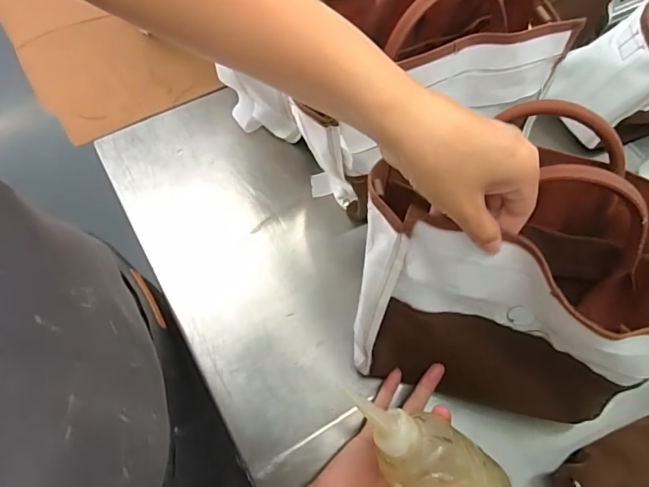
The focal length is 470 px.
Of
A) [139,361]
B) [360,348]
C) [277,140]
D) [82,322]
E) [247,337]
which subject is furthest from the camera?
[277,140]

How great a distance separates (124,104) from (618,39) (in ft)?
1.875

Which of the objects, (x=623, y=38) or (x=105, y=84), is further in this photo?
(x=105, y=84)

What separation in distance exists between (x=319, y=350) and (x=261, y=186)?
20.6 centimetres

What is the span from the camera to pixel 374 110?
9.28 inches

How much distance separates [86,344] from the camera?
28.1 cm

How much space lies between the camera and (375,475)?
36.3cm

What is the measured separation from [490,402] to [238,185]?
0.359 meters

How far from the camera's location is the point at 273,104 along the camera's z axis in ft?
1.669

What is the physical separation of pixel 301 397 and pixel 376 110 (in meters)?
0.298

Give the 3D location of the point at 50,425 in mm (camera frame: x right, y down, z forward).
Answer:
(-128, 85, 230)

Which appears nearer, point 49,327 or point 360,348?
point 49,327

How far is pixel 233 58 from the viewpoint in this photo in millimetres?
279

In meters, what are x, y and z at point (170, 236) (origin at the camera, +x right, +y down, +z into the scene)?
(-0.166, -0.008, 0.525)

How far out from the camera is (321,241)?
52.2cm

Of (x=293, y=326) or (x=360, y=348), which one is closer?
(x=360, y=348)

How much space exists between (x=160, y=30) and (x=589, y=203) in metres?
0.330

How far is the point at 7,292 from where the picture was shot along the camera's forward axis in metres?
0.232

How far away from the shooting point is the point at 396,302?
365 millimetres

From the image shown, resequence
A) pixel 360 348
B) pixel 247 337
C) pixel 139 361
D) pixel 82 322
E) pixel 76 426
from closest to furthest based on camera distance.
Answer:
pixel 76 426 < pixel 82 322 < pixel 139 361 < pixel 360 348 < pixel 247 337

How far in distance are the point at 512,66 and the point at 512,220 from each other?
0.177 m

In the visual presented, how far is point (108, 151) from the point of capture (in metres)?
0.568

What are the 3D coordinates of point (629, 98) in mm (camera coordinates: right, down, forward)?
(324, -154, 468)
